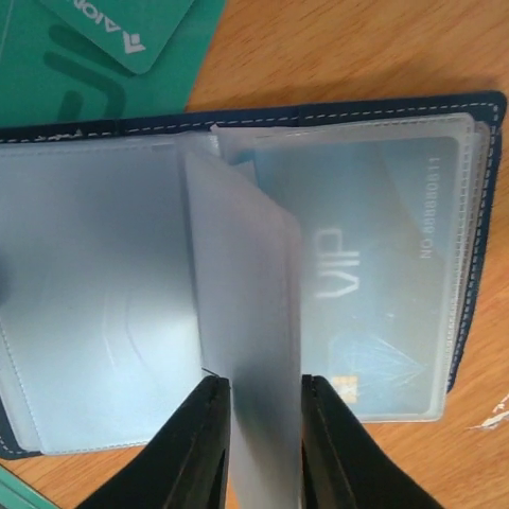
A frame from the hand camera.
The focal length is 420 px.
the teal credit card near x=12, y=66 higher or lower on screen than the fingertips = higher
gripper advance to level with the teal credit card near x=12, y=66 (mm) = 31
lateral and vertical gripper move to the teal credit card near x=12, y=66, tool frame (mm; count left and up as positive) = (58, 69)
